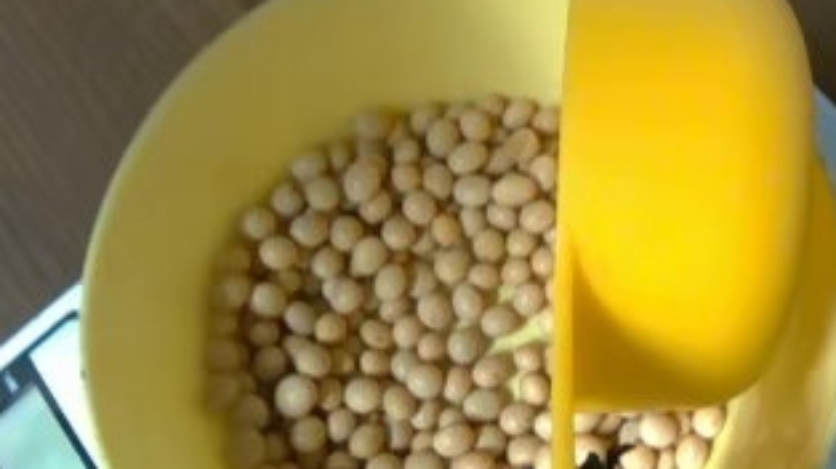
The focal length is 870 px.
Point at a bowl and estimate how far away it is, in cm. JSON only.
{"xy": [427, 22], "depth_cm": 16.0}
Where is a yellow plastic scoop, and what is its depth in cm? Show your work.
Location: (688, 102)
Endpoints: (560, 208), (808, 219)
Size in the image = √((808 - 560)² + (219 - 208)²) = 248 px
True size ≈ 2.9 cm
Distance = focal length × true size / size in the image = 870 × 2.9 / 248 = 10.2 cm
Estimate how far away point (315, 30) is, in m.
0.154
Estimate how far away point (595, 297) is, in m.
0.095
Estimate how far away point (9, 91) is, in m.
0.241
